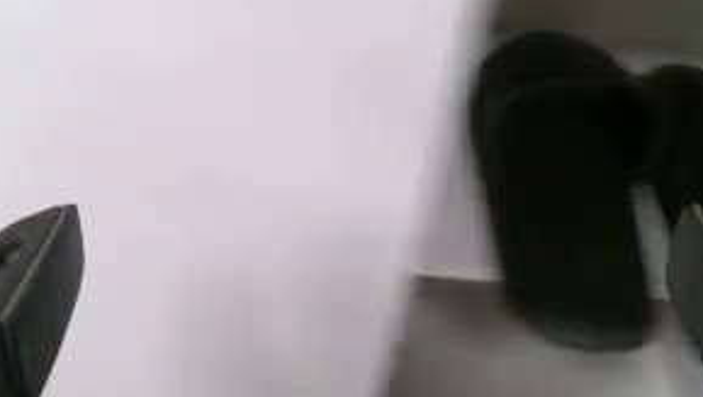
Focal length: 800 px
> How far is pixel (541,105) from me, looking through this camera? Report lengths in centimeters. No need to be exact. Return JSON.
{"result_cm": 48}
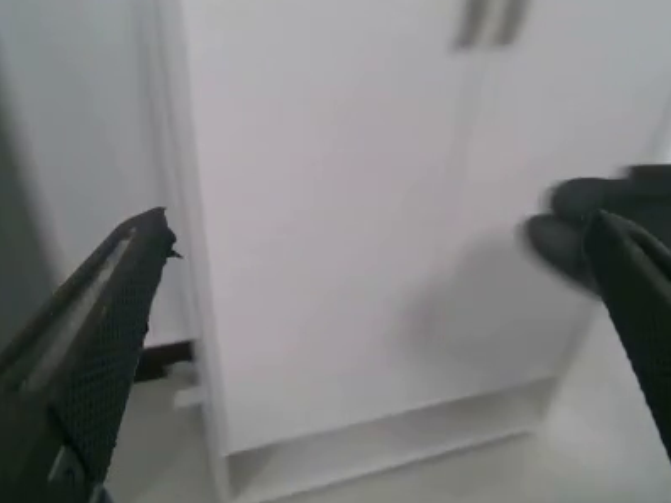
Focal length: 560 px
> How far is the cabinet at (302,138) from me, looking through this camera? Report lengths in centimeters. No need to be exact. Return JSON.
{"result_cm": 51}
